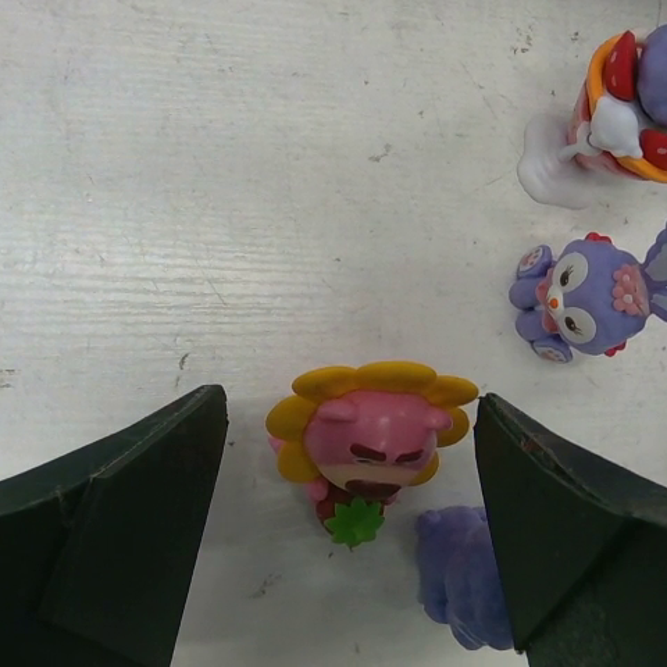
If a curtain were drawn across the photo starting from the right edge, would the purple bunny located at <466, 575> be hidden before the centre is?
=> yes
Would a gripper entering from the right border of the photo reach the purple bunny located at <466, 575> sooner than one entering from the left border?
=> yes
